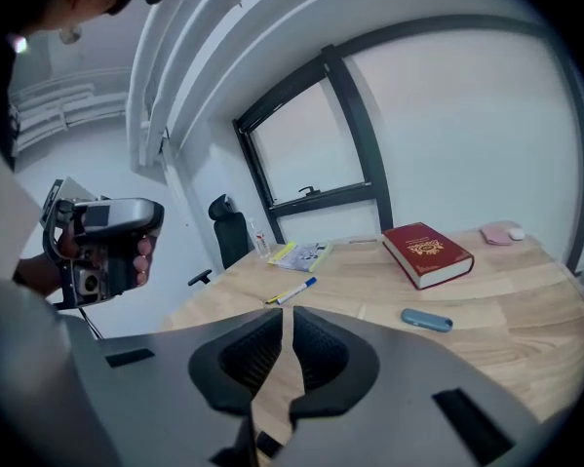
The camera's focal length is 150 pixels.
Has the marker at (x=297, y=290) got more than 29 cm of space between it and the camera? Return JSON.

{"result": true}

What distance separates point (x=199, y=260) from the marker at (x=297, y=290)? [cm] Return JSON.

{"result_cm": 153}

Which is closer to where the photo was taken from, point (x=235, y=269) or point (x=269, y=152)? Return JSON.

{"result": "point (x=235, y=269)"}

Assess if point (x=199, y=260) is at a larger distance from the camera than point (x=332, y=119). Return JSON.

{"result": true}

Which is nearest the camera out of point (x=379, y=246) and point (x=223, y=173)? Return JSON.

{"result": "point (x=379, y=246)"}

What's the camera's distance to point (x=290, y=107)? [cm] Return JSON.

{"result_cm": 86}

